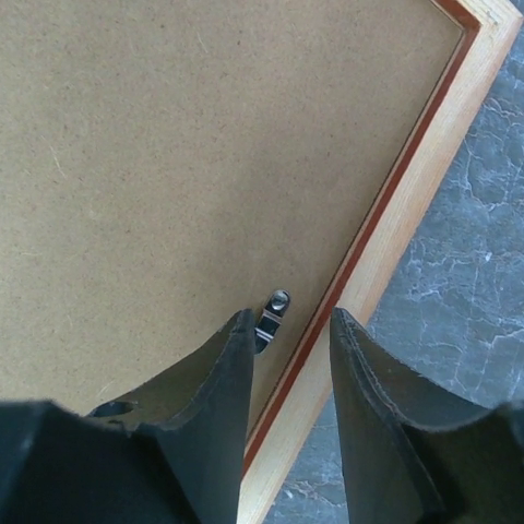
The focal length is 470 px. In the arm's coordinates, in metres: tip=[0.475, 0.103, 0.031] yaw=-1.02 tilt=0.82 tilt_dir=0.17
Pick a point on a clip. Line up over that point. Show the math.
Clip: at (273, 308)
Going straight down, the gripper lands at: (279, 311)
Offset right in the image ~ -0.003 m
Offset up in the image ~ 0.002 m
Image right, in the arm's axes = (cos(yaw), sin(yaw)) = (cos(-1.02), sin(-1.02)) = (0.523, -0.852)
Image up, in the arm's axes = (-sin(yaw), cos(yaw)) = (0.852, 0.523)
Move = offset right * image right + offset up * image up = -0.003 * (0.523, -0.852) + 0.002 * (0.852, 0.523) = (0.000, 0.004) m
Goal = tip + move = (0.475, 0.103) + (0.000, 0.004) = (0.475, 0.107) m
Distance to move = sqrt(0.000**2 + 0.004**2) = 0.004 m
Lined up before the move (within 0.02 m)? 0.004 < 0.02, so yes
